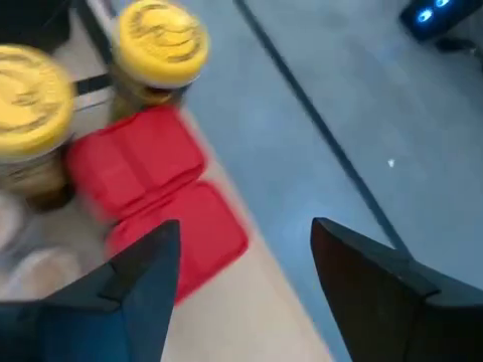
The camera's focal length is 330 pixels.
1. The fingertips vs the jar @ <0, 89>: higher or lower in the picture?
The fingertips are lower in the picture.
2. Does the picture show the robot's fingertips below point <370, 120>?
Yes.
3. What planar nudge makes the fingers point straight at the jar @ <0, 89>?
You'd go 0.10 m left and 0.04 m up.
